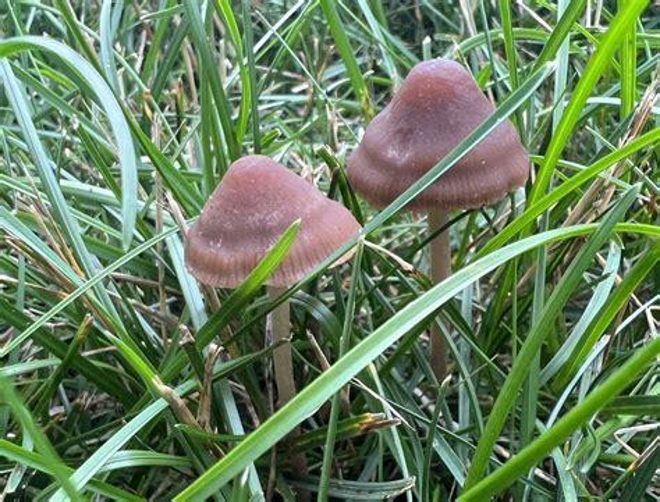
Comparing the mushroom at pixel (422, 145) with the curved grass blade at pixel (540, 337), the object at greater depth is the mushroom.
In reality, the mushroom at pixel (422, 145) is 2 centimeters wide.
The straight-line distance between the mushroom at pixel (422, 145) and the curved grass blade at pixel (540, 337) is 4 centimeters.
